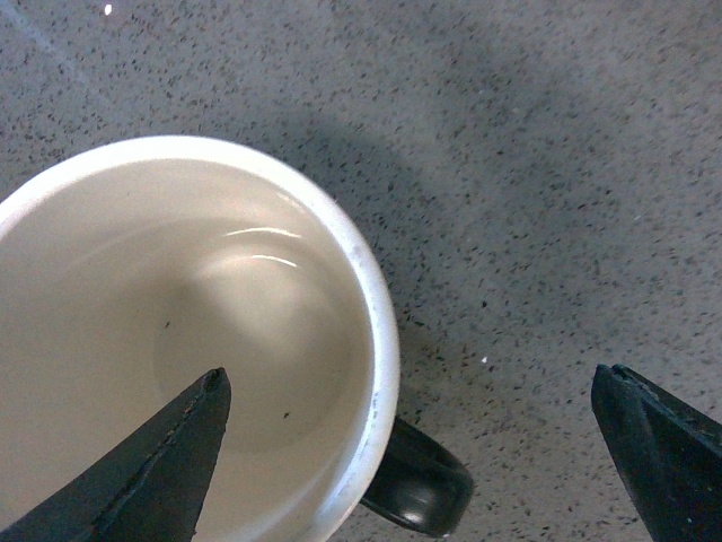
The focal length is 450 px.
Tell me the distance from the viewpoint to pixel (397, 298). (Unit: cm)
18.2 centimeters
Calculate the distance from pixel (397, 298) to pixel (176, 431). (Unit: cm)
11.6 centimeters
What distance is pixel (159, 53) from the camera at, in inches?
7.7 inches
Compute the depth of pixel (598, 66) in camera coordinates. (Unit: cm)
19.9 centimeters
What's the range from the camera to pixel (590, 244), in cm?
18.7 centimeters
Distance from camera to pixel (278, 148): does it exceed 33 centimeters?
no
